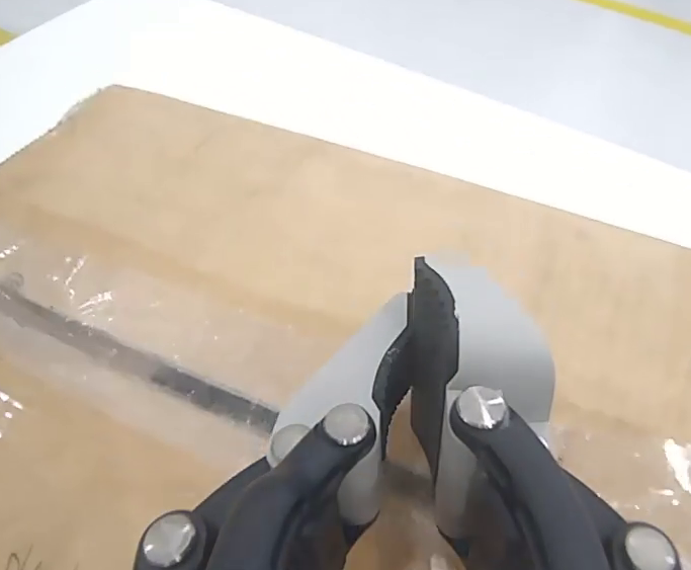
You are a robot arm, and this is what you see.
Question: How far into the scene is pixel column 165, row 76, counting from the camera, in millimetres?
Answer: 565 millimetres.

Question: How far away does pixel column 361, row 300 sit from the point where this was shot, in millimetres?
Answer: 166 millimetres.

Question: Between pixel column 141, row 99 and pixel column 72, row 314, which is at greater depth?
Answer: Pixel column 141, row 99.

